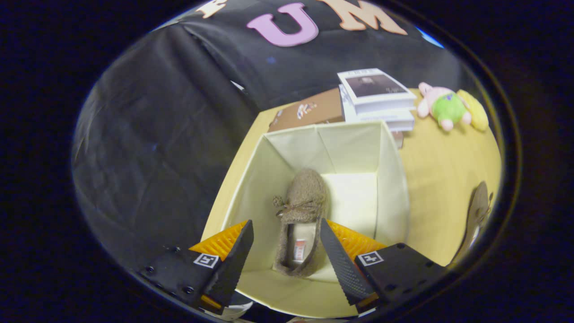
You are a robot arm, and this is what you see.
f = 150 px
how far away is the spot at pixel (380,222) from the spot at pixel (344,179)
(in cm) 13.5 centimeters.
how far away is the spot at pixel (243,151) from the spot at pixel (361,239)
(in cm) 59.9 centimeters.
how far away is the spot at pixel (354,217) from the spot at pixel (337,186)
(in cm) 8.3 centimeters.
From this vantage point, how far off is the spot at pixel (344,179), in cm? 29.8 centimeters.
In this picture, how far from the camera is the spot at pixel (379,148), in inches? 8.3 inches.
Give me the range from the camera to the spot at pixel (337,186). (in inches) 11.7 inches.
